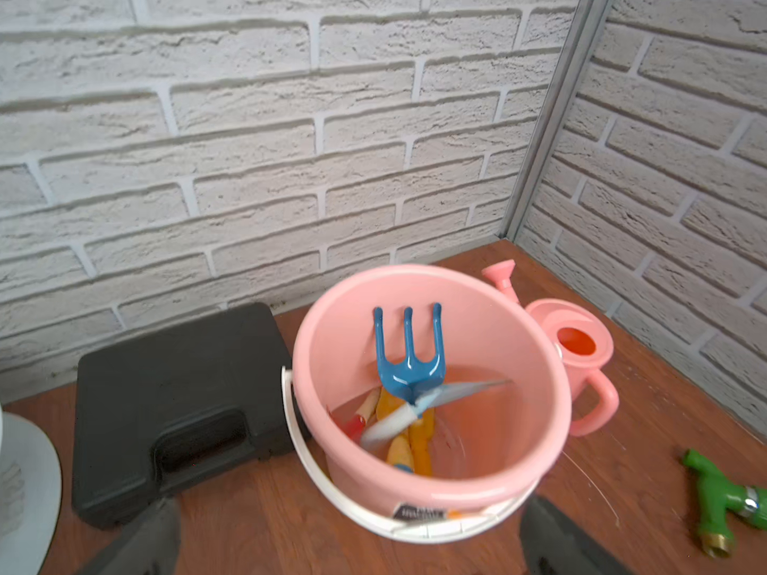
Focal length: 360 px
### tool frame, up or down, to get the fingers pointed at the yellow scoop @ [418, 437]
down

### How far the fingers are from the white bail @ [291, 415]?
~19.6 cm

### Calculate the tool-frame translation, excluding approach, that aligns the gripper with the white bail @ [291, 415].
4.9 cm left, then 11.2 cm down

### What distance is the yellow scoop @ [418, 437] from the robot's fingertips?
~31.4 cm

